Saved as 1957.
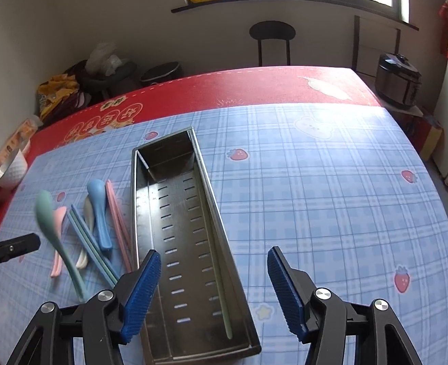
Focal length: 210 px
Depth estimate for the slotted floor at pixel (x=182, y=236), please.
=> 9.2 in.
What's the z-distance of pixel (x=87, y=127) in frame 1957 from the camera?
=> 19.5 in.
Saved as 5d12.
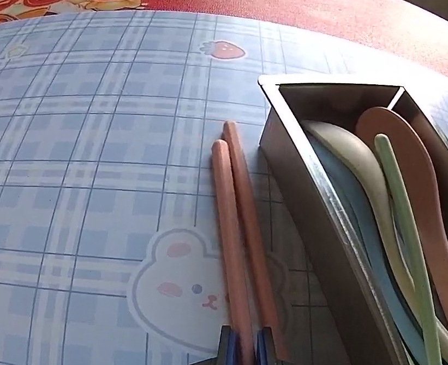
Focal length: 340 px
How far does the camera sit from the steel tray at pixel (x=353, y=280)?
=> 4.3 in.
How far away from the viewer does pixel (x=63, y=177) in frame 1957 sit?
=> 14.5 in.
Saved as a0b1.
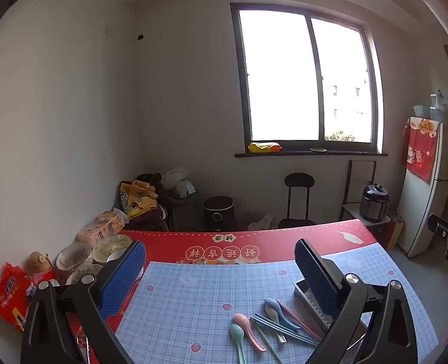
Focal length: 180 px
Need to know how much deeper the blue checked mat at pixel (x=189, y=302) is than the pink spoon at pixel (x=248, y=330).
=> 4.2 in.
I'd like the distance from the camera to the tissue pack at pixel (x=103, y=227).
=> 28.7 in.
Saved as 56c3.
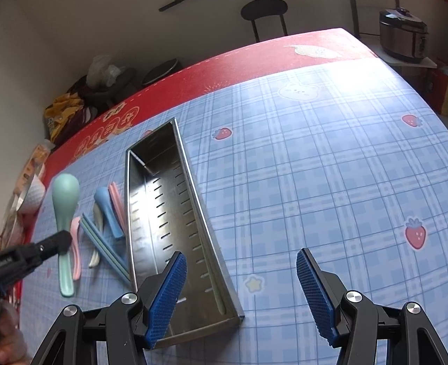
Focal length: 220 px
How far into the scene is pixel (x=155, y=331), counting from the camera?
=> 2.6 in.
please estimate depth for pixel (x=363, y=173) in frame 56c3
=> 7.5 in.
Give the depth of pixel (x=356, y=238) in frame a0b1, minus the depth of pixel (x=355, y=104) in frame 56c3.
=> 15.4 in.
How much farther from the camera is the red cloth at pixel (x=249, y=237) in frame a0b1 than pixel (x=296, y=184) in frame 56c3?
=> 21.8 in.
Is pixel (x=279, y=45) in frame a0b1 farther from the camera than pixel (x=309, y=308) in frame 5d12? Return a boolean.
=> True
